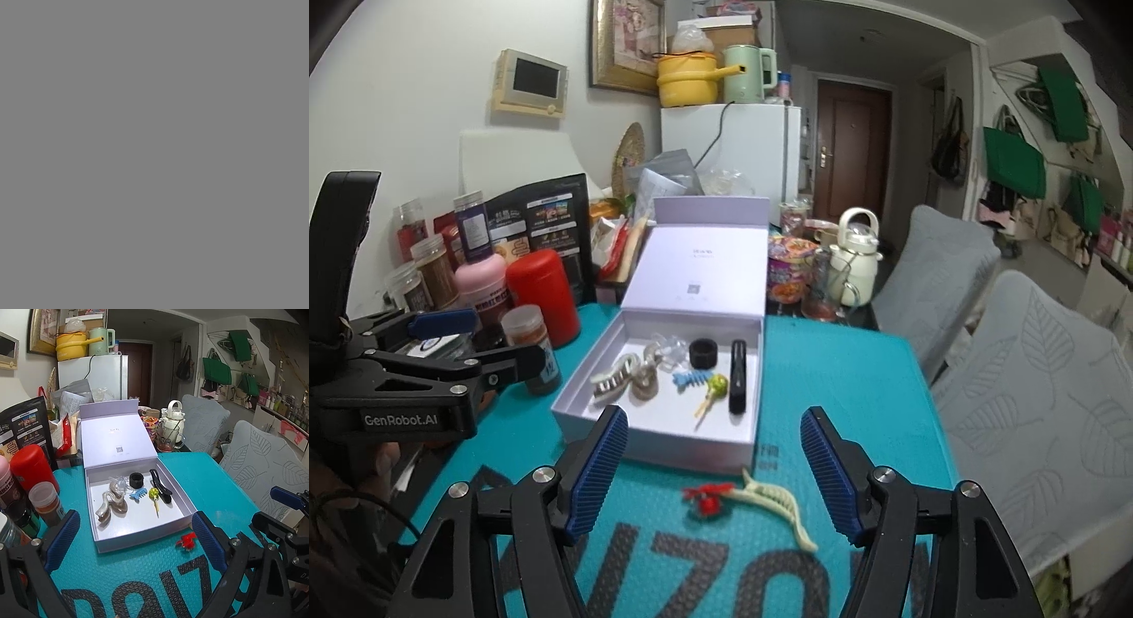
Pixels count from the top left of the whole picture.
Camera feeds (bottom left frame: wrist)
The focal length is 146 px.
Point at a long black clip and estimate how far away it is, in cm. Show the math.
Pixel: (160, 486)
Edge pixels: (149, 471), (171, 502)
Span in pixels = √((171 - 149)² + (502 - 471)²) = 38 px
Real span ≈ 10.8 cm
Distance from the camera = focal length × real span / span in pixels = 146 × 10.8 / 38 = 41.5 cm
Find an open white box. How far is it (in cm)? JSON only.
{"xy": [142, 538], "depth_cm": 27.1}
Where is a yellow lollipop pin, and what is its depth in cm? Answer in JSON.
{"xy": [154, 496], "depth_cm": 36.9}
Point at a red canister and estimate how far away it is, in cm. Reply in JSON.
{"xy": [33, 471], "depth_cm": 28.6}
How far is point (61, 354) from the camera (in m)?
0.669
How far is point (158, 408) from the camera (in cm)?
342.6
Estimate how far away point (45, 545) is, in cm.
6.5
